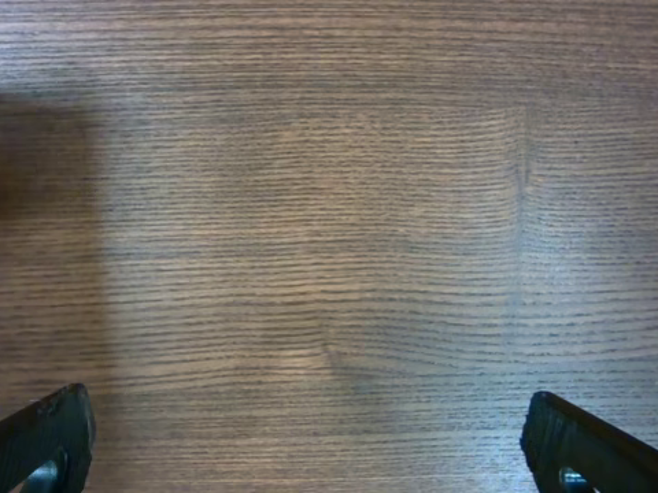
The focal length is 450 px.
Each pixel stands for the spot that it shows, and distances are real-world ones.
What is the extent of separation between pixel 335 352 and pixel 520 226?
8.7cm

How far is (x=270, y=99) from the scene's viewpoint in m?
0.164

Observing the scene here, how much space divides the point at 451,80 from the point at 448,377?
115 mm

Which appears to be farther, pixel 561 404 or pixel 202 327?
pixel 202 327

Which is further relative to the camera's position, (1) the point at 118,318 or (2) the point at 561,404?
(1) the point at 118,318

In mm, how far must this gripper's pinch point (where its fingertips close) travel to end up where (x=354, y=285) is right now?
80

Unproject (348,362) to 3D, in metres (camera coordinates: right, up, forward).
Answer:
(0.008, -0.045, 0.173)

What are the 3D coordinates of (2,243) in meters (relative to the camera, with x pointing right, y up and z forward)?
(-0.122, 0.001, 0.161)

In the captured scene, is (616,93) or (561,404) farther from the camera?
(616,93)

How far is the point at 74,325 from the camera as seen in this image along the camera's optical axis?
16.5 cm

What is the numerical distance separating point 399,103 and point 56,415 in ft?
0.472

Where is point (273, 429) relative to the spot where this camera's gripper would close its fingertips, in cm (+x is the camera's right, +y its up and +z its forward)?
(-1.9, -3.7, 7.8)

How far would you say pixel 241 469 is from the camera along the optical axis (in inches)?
6.83

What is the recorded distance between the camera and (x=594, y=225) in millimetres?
176

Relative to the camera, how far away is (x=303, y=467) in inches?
6.89

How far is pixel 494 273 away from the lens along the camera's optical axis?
0.175 meters

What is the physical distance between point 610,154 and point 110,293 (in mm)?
199

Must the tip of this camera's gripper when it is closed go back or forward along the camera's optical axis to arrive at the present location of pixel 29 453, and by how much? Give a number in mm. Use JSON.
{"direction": "back", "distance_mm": 23}

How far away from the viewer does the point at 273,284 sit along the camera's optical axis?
0.554ft

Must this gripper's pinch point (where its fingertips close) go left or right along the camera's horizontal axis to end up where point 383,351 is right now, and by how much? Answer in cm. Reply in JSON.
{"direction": "right", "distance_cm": 2.4}

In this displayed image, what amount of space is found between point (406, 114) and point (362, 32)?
0.113ft

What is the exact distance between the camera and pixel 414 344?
174 millimetres

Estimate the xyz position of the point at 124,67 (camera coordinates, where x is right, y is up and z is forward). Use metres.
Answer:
(-0.075, 0.065, 0.159)

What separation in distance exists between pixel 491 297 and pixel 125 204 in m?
0.144

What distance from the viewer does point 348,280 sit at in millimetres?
171
